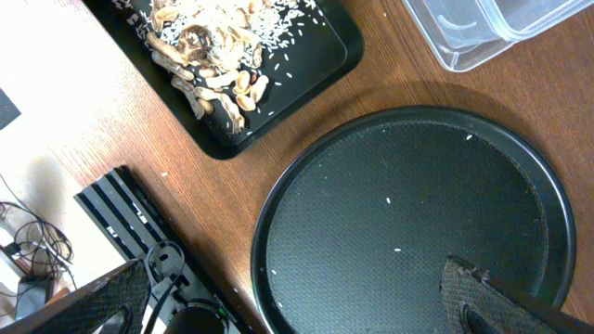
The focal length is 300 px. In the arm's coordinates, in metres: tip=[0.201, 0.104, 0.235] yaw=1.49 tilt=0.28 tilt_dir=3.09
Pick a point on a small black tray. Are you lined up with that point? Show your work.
Small black tray: pixel (325, 55)
Where the gripper would land: (300, 160)
Gap right in the picture ≈ 0.025 m
Gap up in the picture ≈ 0.112 m
Picture right, in the arm's axes = (cos(yaw), sin(yaw)) = (cos(1.49), sin(1.49)) = (0.081, 0.997)
Picture up, in the arm's axes = (-sin(yaw), cos(yaw)) = (-0.997, 0.081)
Move = gap right × picture right + gap up × picture up = 0.025 × (0.081, 0.997) + 0.112 × (-0.997, 0.081) = (-0.110, 0.034) m
Target = tip + move = (0.201, 0.104) + (-0.110, 0.034) = (0.091, 0.138) m
Distance to move = √((-0.110)² + 0.034²) = 0.115 m
Lined up (within 0.02 m)? 0.115 ≥ 0.02, so no
